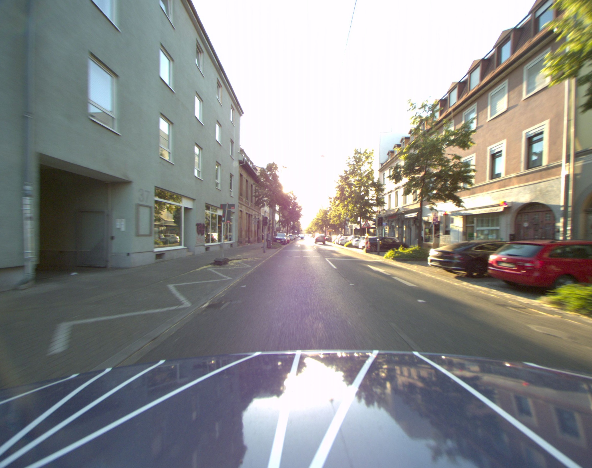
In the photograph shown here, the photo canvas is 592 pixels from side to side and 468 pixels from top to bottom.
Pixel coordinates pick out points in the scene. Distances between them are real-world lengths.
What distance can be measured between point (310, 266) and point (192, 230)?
7.27 metres

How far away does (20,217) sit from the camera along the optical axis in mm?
5053

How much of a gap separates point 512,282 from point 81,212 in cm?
1431

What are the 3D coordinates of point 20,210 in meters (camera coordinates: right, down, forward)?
(-6.03, -0.52, 5.07)

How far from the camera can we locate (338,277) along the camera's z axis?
28.0 feet

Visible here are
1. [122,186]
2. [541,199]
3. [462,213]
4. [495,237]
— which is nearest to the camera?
[122,186]

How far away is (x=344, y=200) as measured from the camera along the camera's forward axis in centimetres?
2946

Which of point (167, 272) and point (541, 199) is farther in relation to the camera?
point (541, 199)

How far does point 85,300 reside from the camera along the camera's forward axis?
5301 mm

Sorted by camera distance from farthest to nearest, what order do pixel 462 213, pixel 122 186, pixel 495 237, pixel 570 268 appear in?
pixel 462 213
pixel 495 237
pixel 122 186
pixel 570 268

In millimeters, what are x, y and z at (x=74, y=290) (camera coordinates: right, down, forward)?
(-5737, 1465, 5937)

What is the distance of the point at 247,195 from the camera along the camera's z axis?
27.1 meters

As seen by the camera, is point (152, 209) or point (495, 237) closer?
point (152, 209)

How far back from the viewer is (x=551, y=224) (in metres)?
11.5

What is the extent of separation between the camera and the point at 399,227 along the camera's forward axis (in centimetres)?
2962

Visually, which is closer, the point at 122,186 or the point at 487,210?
the point at 122,186

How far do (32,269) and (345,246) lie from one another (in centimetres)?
2727

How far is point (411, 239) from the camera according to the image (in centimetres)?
2720

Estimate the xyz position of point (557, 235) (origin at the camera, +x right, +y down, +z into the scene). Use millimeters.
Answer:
(12856, 104, 10989)

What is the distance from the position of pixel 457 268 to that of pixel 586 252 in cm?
312

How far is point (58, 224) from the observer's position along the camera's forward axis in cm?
848

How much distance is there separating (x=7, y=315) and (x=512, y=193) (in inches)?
818

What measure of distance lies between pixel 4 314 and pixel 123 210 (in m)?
4.80
